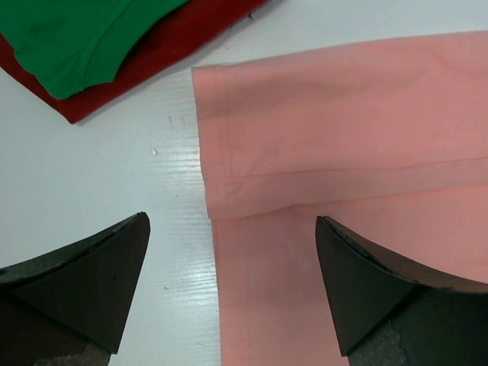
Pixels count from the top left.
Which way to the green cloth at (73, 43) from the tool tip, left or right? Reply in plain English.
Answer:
Hmm, left.
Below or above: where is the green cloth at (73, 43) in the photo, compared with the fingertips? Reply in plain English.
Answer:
In the photo, the green cloth at (73, 43) is above the fingertips.
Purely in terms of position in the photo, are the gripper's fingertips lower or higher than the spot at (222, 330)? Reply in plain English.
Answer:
In the photo, the gripper's fingertips appear higher than the spot at (222, 330).
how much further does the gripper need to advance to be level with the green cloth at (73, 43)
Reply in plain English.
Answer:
11.5 cm in the pointing direction.
